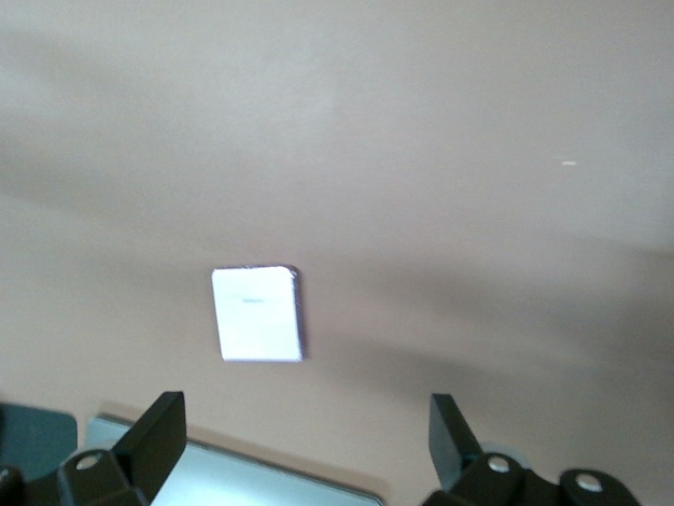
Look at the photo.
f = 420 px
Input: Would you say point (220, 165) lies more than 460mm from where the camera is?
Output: no
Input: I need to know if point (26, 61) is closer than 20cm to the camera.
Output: no
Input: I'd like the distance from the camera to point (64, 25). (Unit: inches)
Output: 14.1
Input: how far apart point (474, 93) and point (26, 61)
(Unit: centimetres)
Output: 38.9
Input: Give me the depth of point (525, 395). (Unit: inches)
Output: 13.9
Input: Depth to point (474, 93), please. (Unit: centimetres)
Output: 32.1
